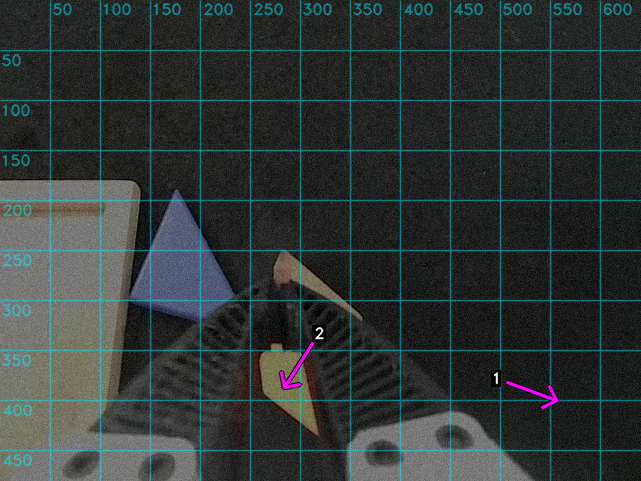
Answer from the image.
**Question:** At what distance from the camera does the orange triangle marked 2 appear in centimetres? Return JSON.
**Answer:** {"answer_cm": 16.1}

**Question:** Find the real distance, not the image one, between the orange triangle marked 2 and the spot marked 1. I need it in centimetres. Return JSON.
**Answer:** {"answer_cm": 10.1}

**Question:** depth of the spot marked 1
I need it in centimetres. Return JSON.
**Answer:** {"answer_cm": 16.9}

